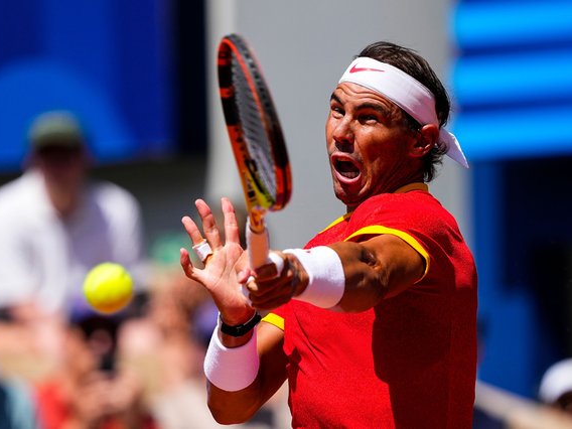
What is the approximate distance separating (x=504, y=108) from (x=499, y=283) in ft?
3.78

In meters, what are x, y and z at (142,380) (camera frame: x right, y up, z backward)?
(-0.74, -0.86, -13.50)

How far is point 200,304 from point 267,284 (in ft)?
27.2

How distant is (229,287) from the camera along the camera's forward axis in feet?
21.2

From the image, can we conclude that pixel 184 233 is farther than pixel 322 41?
Yes

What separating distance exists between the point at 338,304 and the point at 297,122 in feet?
35.4

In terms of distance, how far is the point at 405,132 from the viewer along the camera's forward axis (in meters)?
6.35

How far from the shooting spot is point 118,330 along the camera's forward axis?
13010 millimetres

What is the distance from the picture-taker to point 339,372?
6144 millimetres

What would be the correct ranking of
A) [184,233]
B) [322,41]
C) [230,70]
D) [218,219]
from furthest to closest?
[184,233] > [322,41] > [218,219] > [230,70]

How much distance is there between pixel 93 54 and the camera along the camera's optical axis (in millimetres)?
19832

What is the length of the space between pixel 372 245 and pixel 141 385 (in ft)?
22.4

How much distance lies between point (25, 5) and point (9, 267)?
208 inches

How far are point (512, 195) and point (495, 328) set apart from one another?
2.81 ft

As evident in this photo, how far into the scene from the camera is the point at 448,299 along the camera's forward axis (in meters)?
6.04

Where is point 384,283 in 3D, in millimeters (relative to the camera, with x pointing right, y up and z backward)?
(205, -144, -5457)

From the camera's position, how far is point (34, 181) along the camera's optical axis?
15.5m

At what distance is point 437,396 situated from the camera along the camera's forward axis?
606 cm

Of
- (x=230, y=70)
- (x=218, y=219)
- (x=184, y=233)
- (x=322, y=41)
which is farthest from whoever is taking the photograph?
(x=184, y=233)

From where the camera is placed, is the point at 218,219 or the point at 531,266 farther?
the point at 531,266

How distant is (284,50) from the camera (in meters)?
16.7

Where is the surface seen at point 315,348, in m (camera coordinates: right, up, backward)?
(0.07, -0.32, -6.29)

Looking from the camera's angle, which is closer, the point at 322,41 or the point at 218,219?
the point at 218,219
